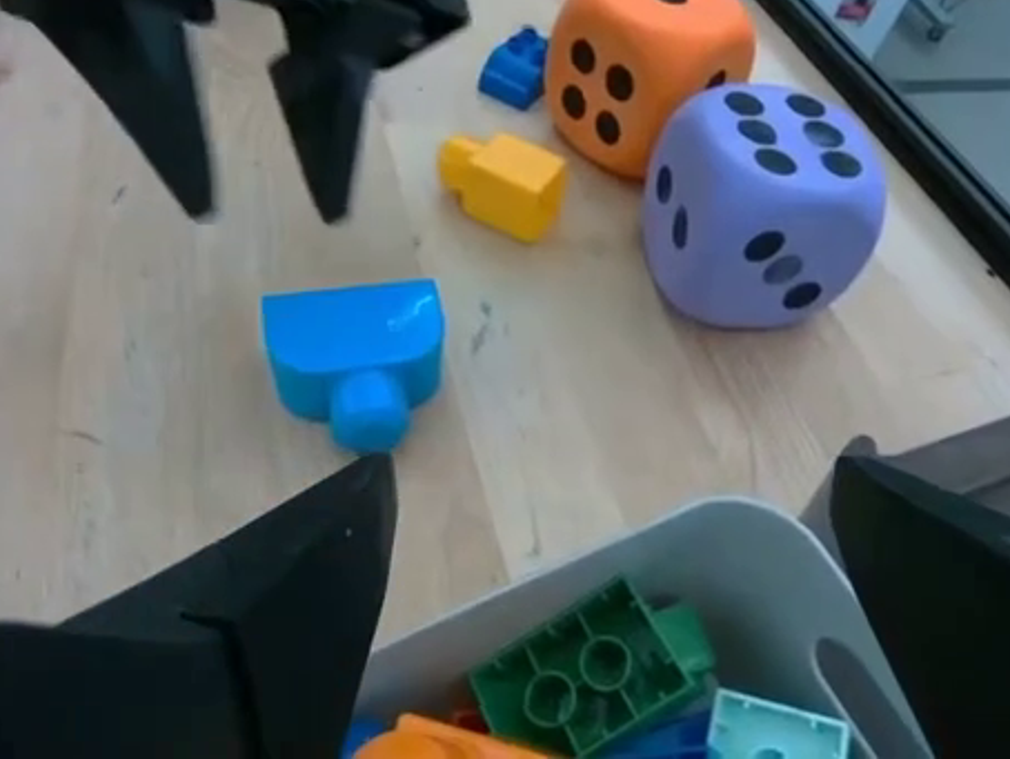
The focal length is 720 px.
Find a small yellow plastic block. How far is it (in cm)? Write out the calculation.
Location: (506, 176)
Edges: (441, 153), (559, 206)
Size in the image = √((559 - 441)² + (206 - 153)²) = 129 px
Real size ≈ 5.9 cm
Distance from the camera = focal length · real size / size in the image = 720 · 5.9 / 129 = 32.9 cm
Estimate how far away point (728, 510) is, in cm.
18.0
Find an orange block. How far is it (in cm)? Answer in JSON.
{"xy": [652, 32], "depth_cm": 32.2}
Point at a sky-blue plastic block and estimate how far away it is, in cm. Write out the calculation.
Location: (357, 334)
Edges: (274, 378), (440, 361)
Size in the image = √((440 - 274)² + (378 - 361)²) = 167 px
Real size ≈ 5.7 cm
Distance from the camera = focal length · real size / size in the image = 720 · 5.7 / 167 = 24.6 cm
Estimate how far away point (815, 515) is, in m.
0.227
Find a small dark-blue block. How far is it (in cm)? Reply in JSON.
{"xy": [510, 81], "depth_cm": 39.6}
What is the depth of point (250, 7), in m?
0.421
